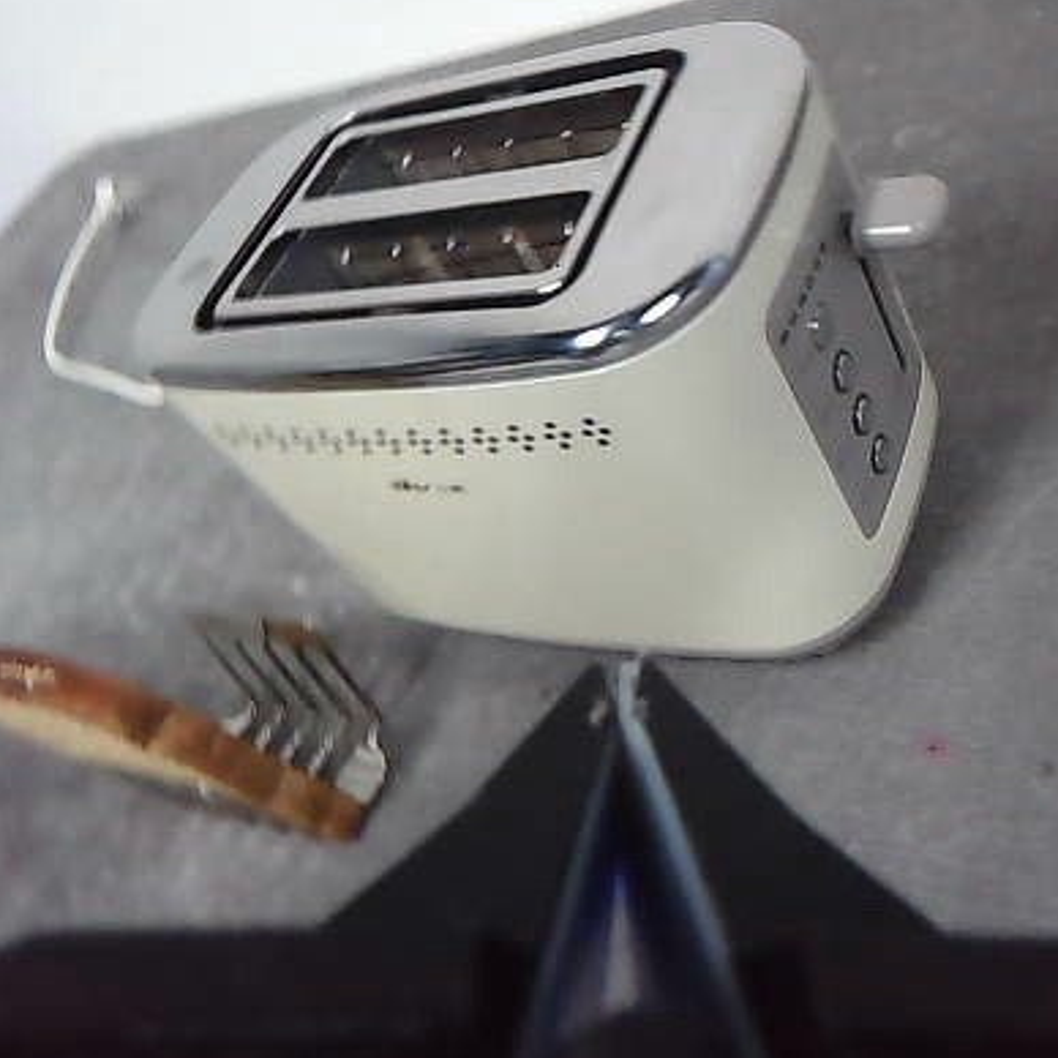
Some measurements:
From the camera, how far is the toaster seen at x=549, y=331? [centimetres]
Roughly 33.9 centimetres.
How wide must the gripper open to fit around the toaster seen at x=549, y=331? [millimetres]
284 millimetres wide.
